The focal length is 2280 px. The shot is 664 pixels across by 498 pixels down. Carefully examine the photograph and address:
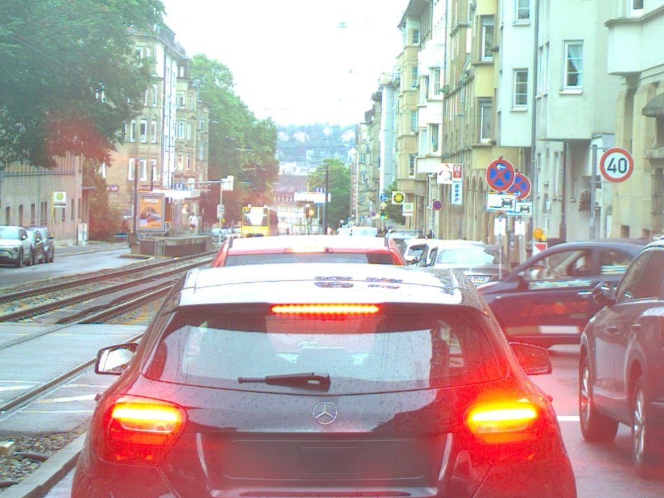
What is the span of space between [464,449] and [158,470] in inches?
40.5

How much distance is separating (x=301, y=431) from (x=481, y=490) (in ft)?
2.09

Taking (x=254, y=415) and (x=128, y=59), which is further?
(x=128, y=59)

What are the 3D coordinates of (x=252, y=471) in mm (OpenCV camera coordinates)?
(-263, 734, 7588)

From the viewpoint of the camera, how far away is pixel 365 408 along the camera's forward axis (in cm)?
758

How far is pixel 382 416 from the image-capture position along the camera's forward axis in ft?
24.9

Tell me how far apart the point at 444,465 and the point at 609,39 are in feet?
164

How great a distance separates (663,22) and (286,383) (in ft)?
135

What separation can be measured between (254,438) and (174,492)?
1.06 feet

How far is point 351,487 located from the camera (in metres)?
7.57

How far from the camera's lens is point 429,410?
7.62 metres

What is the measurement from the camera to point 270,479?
759cm

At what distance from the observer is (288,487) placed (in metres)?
7.59

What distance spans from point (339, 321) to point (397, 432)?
0.47 m

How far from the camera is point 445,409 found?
24.9 ft

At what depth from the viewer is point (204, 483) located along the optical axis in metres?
7.62

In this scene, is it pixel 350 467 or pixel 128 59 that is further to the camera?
pixel 128 59

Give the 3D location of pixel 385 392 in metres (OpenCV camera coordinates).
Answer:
(0.18, 0.48, 7.63)

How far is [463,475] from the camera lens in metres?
7.53

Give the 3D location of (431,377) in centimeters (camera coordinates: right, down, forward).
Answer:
(34, 43, 765)
